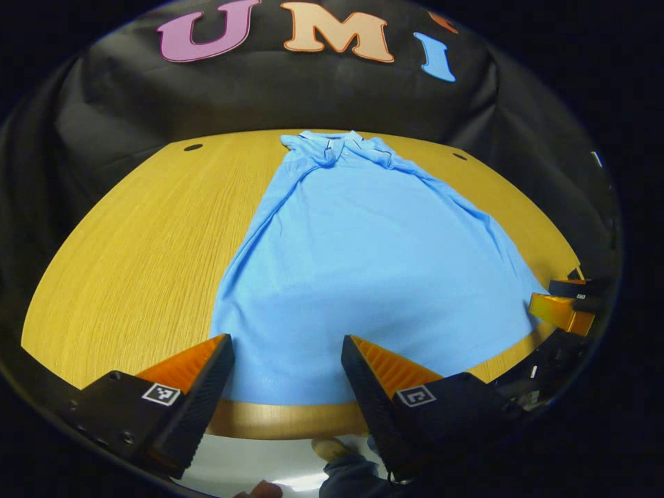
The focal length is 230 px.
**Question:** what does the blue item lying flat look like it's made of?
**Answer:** It looks like soft woven or knit fabric.

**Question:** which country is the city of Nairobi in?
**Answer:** Nairobi is in Kenya.

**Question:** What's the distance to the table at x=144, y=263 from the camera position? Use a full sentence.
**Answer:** The table at x=144, y=263 has a depth from the camera of 16.9 centimeters.

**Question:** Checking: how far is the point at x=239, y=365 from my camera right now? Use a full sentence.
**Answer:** The estimated depth of the point at x=239, y=365 from the camera is 12.3 centimeters.

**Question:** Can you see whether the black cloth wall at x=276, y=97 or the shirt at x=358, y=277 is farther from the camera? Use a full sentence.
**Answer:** Measured from the camera, the farther of the black cloth wall at x=276, y=97 and the shirt at x=358, y=277 is the black cloth wall.

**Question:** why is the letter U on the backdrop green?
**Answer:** It isn't green, the U is a pinkish purple.

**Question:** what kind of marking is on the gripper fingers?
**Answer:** Each of the two front fingers has a small square black-and-white marker on it.

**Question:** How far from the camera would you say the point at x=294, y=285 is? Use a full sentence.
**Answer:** Measured from the camera, the point at x=294, y=285 is 17.8 centimeters away.

